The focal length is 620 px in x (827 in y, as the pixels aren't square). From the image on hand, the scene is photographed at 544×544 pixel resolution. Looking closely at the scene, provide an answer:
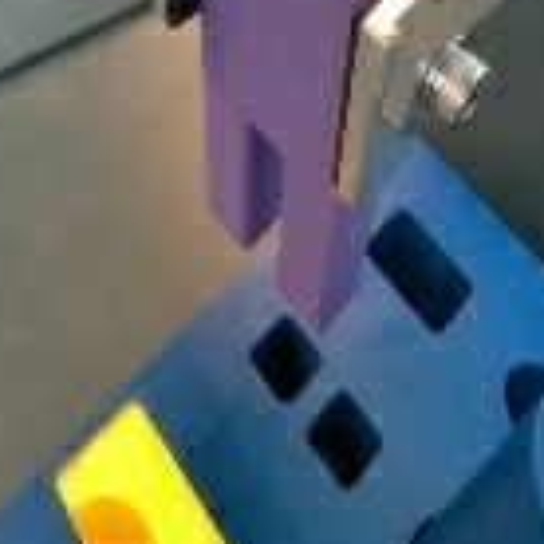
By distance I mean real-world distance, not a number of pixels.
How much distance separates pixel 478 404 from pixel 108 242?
0.19 meters

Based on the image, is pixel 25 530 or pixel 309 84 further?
pixel 25 530

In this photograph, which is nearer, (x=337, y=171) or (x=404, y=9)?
(x=404, y=9)

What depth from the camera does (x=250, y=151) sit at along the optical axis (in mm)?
174

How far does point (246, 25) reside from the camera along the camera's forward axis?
14.2 cm

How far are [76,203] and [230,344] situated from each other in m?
0.13

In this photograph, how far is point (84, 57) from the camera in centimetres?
36.9

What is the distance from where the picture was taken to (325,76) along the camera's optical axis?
12.9 cm

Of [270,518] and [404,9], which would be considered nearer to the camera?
[404,9]

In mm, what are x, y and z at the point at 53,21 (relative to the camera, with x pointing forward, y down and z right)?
(362, -115, -134)

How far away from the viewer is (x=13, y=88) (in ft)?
1.16

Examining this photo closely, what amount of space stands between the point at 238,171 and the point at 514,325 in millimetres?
148

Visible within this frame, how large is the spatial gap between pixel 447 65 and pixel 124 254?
240mm

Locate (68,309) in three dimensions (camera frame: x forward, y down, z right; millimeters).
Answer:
(304, 14, -101)

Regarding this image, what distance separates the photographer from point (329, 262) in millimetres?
168

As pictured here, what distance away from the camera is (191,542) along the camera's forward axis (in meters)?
0.17

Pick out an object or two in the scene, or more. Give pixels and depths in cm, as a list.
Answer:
- yellow-orange cube [151,534]: 17.6 cm

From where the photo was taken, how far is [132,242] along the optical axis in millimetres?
323
